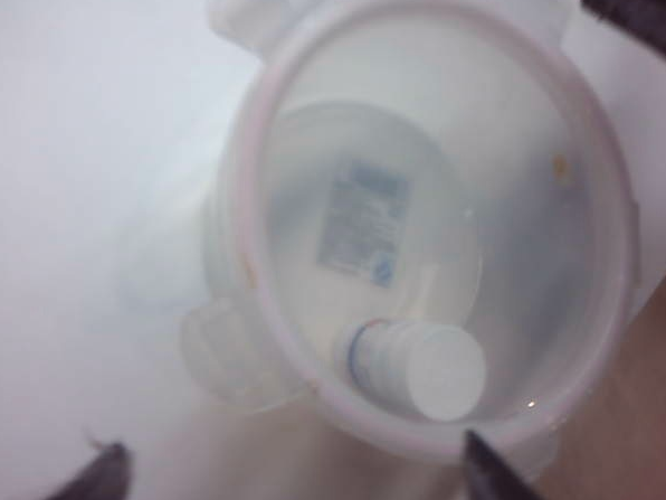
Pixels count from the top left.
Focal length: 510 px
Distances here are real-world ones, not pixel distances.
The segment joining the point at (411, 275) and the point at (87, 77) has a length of 16 cm.
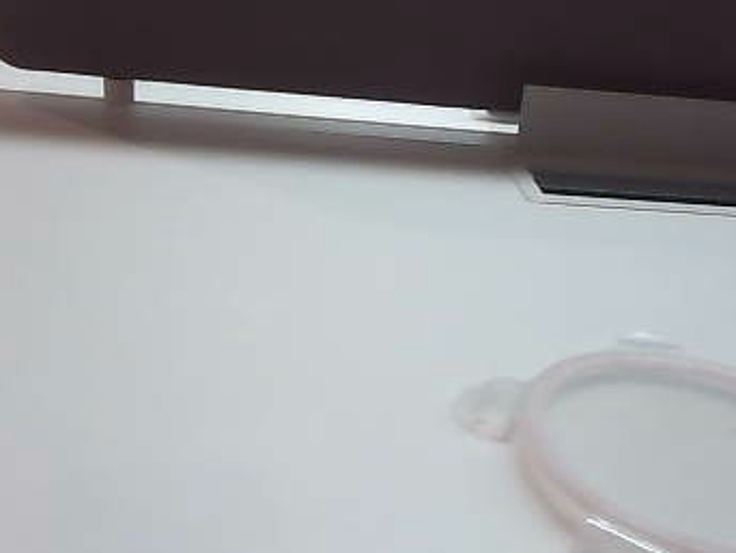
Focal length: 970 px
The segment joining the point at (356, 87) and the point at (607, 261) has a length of 27 cm.
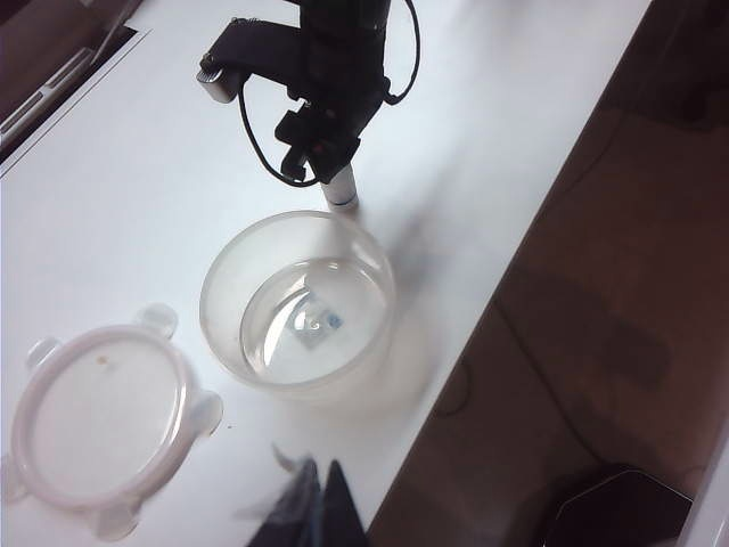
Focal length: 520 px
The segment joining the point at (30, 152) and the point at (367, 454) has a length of 53 cm.
